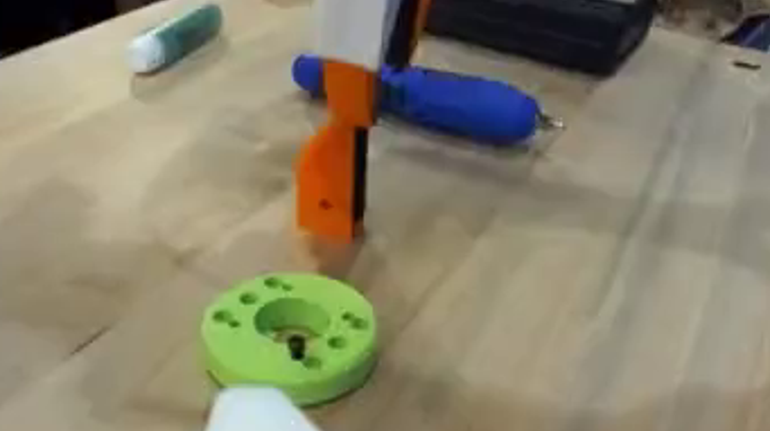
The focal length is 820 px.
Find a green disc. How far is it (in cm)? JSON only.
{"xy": [287, 326], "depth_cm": 43.3}
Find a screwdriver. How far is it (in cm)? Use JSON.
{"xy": [468, 107], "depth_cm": 62.6}
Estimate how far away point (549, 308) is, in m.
0.478
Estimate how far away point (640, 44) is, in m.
0.879
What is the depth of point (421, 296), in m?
0.476
